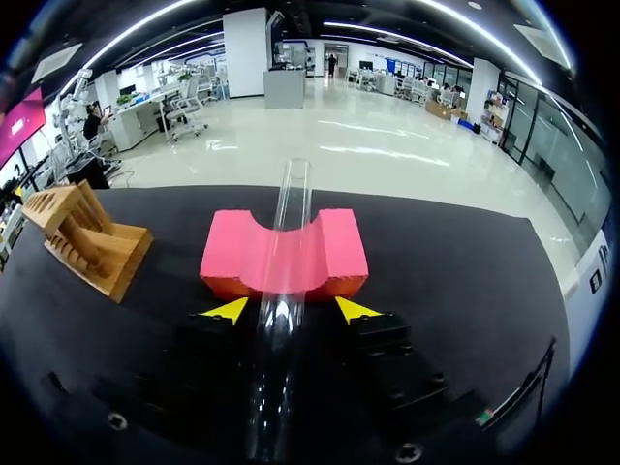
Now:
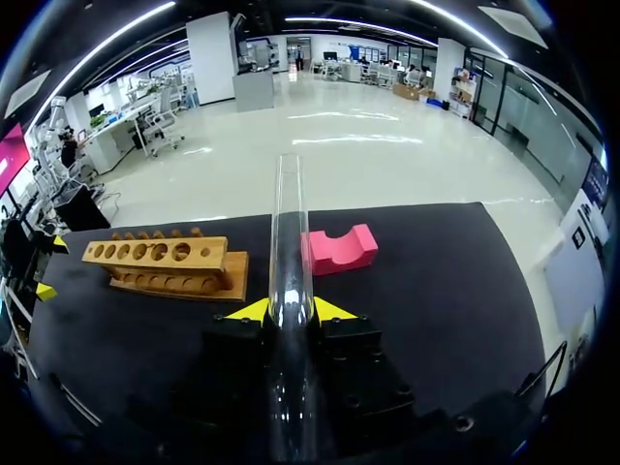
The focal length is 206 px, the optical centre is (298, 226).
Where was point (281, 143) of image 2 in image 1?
[305, 146]
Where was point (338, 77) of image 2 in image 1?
[372, 88]
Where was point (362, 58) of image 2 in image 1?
[398, 72]
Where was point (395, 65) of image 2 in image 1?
[430, 82]
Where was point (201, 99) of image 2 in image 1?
[232, 92]
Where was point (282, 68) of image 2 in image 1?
[317, 73]
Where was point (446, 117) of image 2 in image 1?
[475, 141]
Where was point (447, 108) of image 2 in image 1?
[477, 131]
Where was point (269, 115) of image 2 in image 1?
[297, 116]
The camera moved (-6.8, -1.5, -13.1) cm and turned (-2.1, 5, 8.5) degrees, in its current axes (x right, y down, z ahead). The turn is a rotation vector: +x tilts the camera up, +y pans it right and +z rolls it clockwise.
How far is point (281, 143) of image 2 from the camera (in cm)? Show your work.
In image 1: (305, 146)
Lens distortion: small
Without the rotation = (305, 146) rotated by (2.1, -5, -8.5) degrees = (274, 138)
Disparity in x = 274 - 281 = -7 px, too small to triangulate
Depth by eye ≈ 226.4 cm
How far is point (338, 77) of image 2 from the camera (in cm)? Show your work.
In image 1: (372, 88)
Lens distortion: too large to triangulate
Depth by eye ≈ 511.7 cm
